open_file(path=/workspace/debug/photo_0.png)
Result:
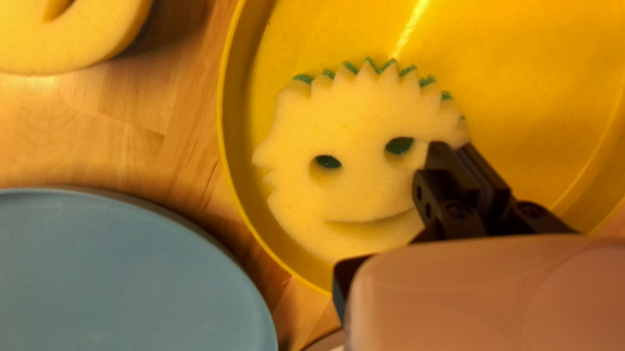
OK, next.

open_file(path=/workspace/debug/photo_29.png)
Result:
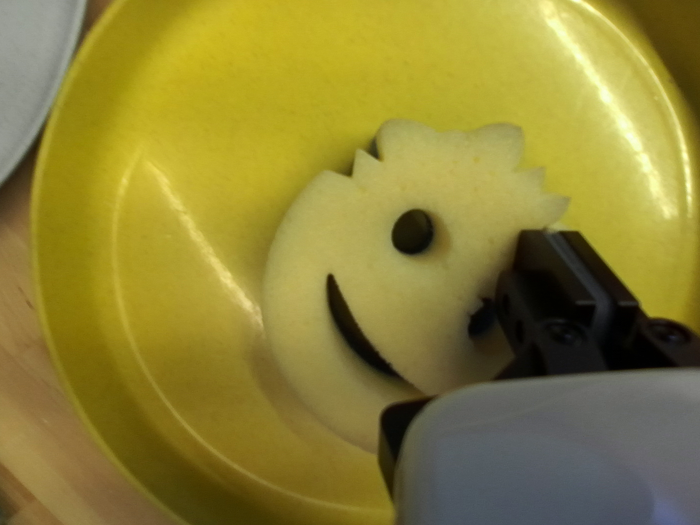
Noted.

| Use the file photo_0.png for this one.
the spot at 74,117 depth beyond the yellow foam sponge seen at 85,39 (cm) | 5 |
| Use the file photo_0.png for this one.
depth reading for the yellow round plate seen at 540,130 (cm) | 21 |
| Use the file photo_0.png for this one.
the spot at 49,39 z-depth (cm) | 13 |
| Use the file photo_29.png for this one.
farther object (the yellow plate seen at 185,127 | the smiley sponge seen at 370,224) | yellow plate |
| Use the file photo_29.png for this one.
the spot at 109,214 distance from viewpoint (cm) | 19 |
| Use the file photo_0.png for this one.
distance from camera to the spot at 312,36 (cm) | 17 |
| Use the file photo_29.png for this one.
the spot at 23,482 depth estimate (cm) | 21 |
